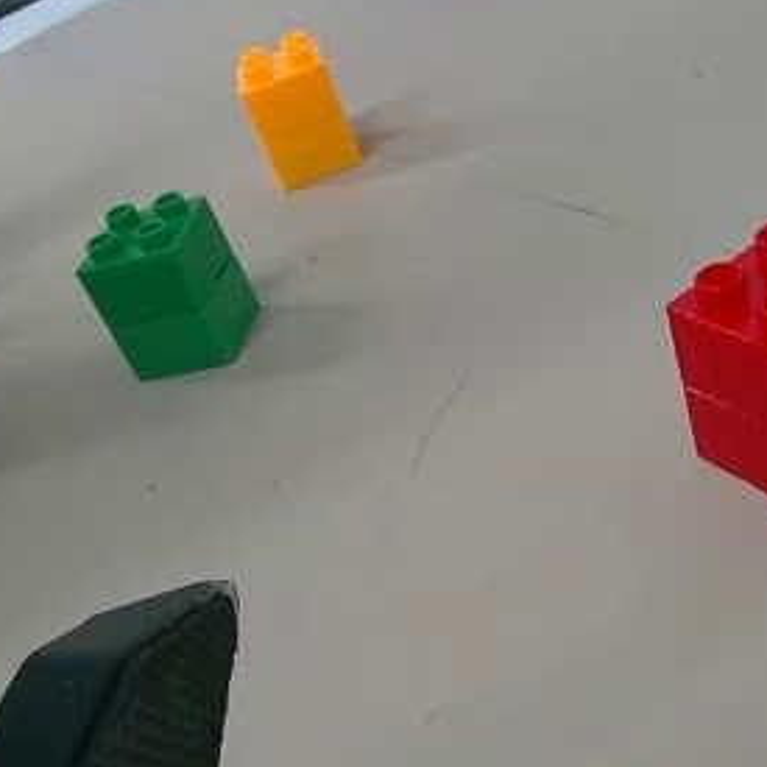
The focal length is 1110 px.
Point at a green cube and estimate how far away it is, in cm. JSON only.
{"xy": [157, 257], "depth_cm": 28.2}
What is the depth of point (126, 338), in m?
0.30
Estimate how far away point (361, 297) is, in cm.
30.7
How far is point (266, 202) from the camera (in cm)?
38.1
